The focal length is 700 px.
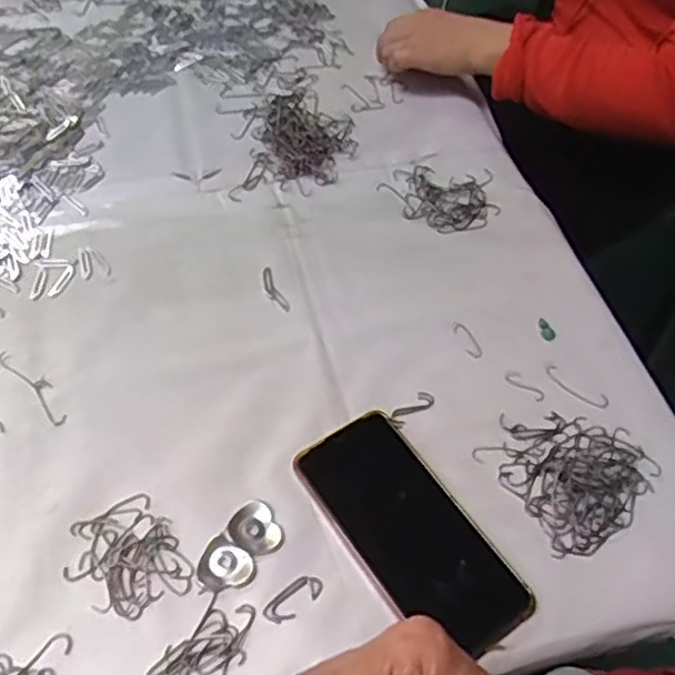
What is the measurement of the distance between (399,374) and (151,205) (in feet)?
0.881

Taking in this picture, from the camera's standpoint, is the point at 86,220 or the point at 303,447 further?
the point at 86,220

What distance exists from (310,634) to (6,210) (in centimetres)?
43.3

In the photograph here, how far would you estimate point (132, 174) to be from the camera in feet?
2.103

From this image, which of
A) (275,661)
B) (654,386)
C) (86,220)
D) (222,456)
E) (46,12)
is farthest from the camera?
(46,12)

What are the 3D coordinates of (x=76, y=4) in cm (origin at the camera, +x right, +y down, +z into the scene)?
(-28.9, -36.7, 77.5)

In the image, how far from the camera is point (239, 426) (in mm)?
502

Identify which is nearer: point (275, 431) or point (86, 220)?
point (275, 431)

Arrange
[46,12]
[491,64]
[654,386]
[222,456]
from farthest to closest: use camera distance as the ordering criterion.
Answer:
1. [46,12]
2. [491,64]
3. [654,386]
4. [222,456]

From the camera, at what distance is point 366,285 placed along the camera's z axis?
577 mm

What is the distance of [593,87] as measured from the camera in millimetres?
647

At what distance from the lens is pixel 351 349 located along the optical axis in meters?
0.546

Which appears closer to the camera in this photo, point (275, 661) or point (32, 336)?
point (275, 661)

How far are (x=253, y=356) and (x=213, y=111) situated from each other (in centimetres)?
28.7

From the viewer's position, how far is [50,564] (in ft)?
1.439

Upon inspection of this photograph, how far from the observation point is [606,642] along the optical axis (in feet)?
1.409

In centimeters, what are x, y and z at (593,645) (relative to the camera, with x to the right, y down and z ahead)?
(15.6, 18.8, 42.9)

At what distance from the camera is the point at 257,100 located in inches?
27.58

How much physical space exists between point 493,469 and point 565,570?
0.261ft

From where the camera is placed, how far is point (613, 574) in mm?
456

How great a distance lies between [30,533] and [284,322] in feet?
0.767

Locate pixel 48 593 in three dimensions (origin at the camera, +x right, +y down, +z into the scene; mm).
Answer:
(-177, 156, 429)

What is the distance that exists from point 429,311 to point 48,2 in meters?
0.564
